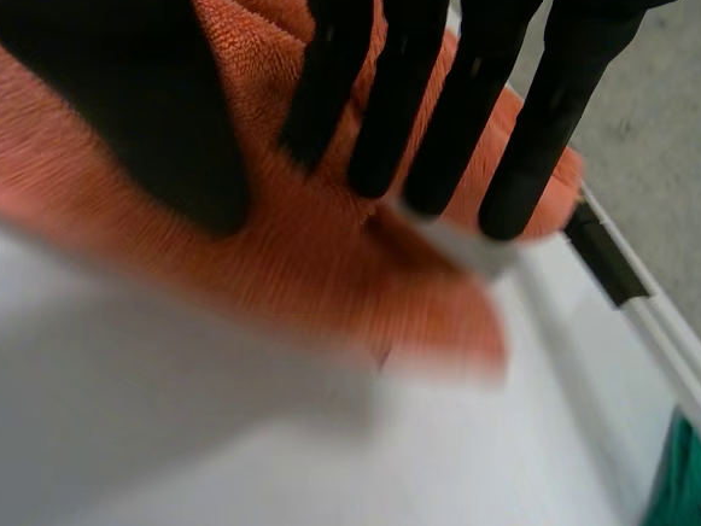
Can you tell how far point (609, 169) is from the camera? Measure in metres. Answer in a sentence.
The camera is separated from point (609, 169) by 0.595 metres.
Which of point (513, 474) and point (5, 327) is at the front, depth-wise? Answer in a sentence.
Between point (5, 327) and point (513, 474), the nearer to the camera turns out to be point (5, 327).
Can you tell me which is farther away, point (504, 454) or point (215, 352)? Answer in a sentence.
Of the two, point (504, 454) and point (215, 352), the farther is point (504, 454).
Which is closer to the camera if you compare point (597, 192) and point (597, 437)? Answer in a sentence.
In the depth comparison of point (597, 192) and point (597, 437), the closer one is point (597, 437).
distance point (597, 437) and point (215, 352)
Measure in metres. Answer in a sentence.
The distance separating point (597, 437) and point (215, 352) is roughly 0.241 metres.
